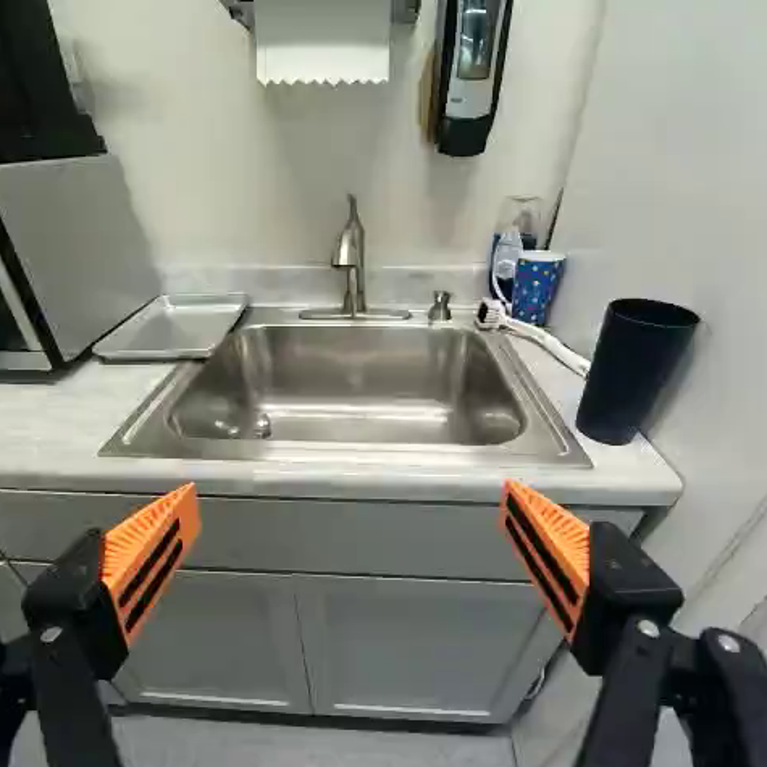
**The black cup @ (645, 335) — real length?**
~18.2 centimetres

**Give an estimate of the overall length of the blue dotted cup @ (541, 267).**
~13.9 centimetres

